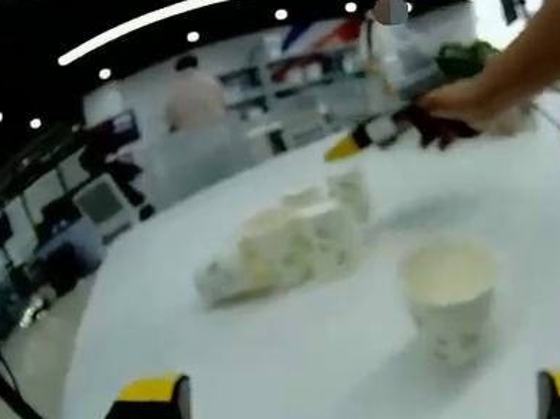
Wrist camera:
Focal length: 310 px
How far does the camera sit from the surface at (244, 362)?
277 mm
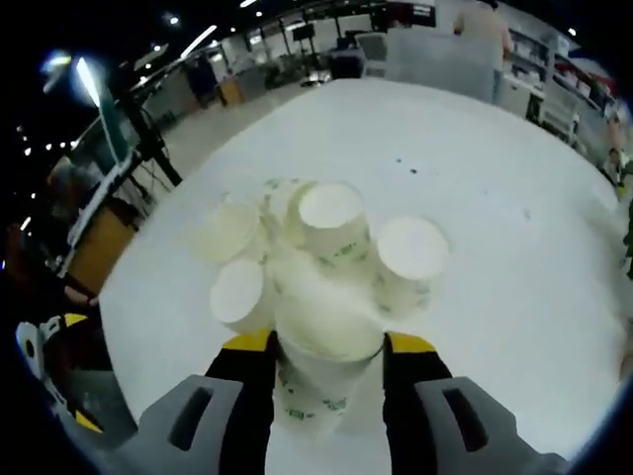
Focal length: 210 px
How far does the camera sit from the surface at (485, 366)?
130 mm
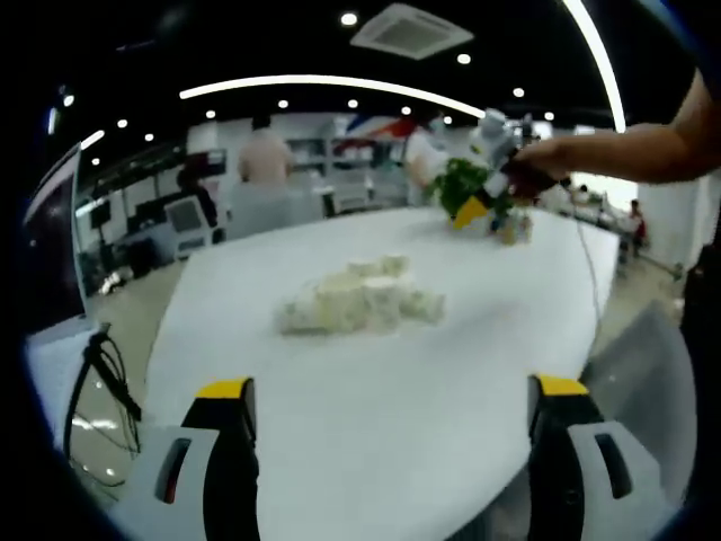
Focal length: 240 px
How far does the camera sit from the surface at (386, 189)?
2955 mm
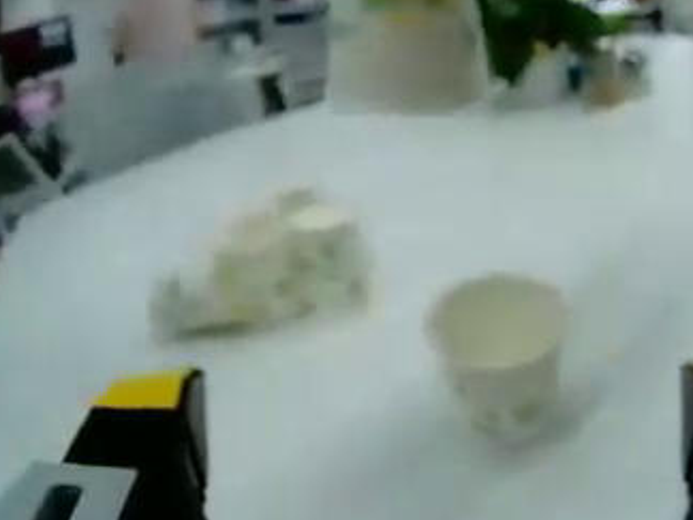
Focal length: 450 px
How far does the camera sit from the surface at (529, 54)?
739 mm
